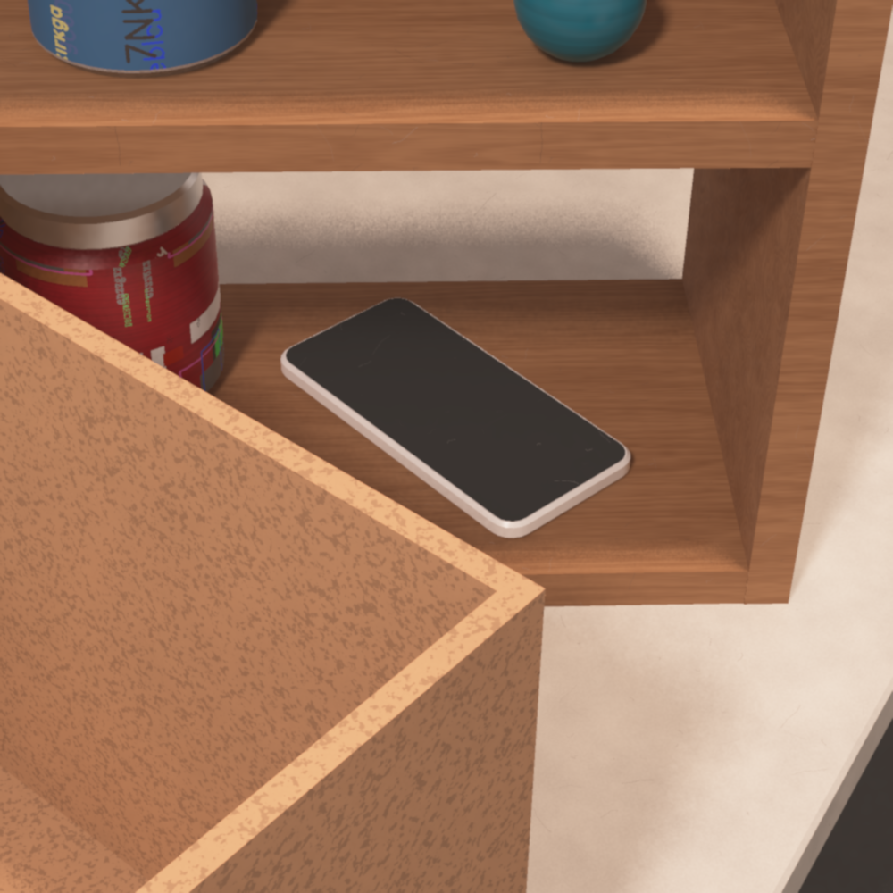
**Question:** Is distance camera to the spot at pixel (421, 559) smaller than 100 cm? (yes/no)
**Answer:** Yes

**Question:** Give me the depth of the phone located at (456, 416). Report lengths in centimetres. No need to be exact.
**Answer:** Approx. 78 cm

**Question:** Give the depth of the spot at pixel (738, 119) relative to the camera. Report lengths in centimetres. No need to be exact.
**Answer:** Approx. 60 cm

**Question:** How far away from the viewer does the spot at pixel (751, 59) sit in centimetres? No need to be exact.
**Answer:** Approx. 63 cm

